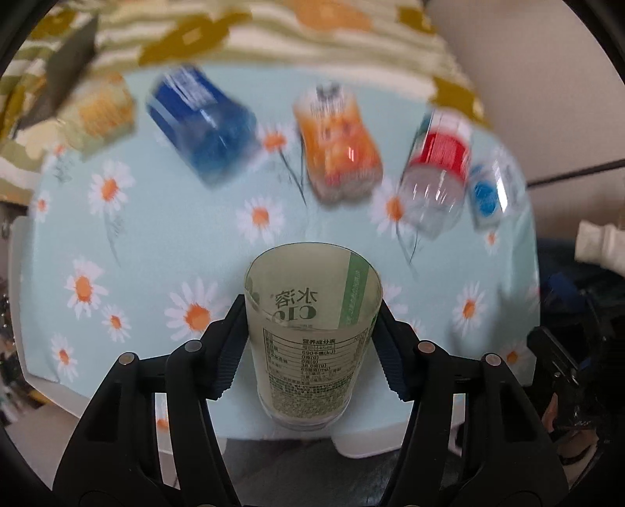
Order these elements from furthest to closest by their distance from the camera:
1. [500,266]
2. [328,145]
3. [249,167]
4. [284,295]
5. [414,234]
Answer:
1. [500,266]
2. [414,234]
3. [249,167]
4. [328,145]
5. [284,295]

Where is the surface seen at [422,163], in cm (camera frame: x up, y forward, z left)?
(6.8, 19.3, -10.1)

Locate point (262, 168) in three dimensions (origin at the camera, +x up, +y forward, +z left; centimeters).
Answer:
(6.3, 20.8, 4.3)

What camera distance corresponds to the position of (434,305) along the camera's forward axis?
22.5 cm

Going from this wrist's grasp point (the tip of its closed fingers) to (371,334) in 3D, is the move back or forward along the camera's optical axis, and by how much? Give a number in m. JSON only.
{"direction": "back", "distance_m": 0.035}

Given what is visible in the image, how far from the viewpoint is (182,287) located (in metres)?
0.180

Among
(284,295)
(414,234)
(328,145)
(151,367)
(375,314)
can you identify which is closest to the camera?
(151,367)

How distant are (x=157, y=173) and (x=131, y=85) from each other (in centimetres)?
14.9

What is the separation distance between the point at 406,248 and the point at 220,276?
176 mm

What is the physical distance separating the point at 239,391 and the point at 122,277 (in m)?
0.147

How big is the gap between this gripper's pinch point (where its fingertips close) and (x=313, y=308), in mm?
10

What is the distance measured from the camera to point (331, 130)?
0.166 metres

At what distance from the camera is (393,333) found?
0.284 feet

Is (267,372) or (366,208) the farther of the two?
(366,208)

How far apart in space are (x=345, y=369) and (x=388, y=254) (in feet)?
0.490

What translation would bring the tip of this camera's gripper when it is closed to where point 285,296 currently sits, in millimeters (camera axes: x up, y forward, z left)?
(2, 3, 14)

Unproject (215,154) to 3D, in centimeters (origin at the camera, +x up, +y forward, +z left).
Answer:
(6.5, 16.9, 7.5)

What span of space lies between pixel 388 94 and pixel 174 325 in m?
0.344

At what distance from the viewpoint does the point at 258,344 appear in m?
0.088

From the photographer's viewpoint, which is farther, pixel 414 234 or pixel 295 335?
pixel 414 234

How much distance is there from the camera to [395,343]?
0.081 metres

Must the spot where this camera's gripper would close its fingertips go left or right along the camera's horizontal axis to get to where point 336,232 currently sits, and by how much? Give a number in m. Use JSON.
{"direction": "right", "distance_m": 0.023}

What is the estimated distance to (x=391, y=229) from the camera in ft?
0.740

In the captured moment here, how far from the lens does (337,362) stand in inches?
3.33

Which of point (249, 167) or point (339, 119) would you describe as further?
point (249, 167)

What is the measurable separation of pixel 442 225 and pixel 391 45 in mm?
621

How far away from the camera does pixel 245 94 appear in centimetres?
21.5
